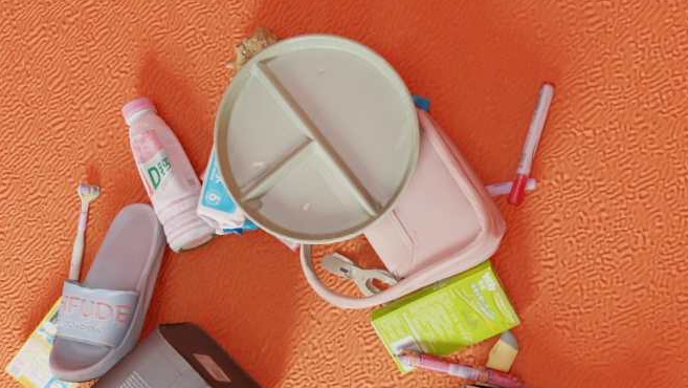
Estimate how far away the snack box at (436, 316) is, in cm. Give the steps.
Edges: (382, 343), (505, 291)
Actual span across the view ≈ 15.6 cm
Apparent span = √((505 − 382)² + (343 − 291)²) = 134 px
Focal length ≈ 960 px
Depth = focal length × actual span ÷ apparent span = 960 × 15.6 ÷ 134 = 111.8 cm
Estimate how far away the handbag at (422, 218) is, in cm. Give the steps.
Edges: (457, 146), (321, 298)
Actual span across the view ≈ 23.5 cm
Apparent span = √((457 − 321)² + (298 − 146)²) = 204 px
Depth = focal length × actual span ÷ apparent span = 960 × 23.5 ÷ 204 = 110.6 cm
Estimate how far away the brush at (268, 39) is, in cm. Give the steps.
Edges: (229, 61), (430, 101)
Actual span across the view ≈ 24.6 cm
Apparent span = √((430 − 229)² + (101 − 61)²) = 205 px
Depth = focal length × actual span ÷ apparent span = 960 × 24.6 ÷ 205 = 115.2 cm
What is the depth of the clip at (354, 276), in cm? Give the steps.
Edges: (321, 258), (395, 284)
Actual span across the view ≈ 9.6 cm
Apparent span = √((395 − 321)² + (284 − 258)²) = 78 px
Depth = focal length × actual span ÷ apparent span = 960 × 9.6 ÷ 78 = 118.2 cm
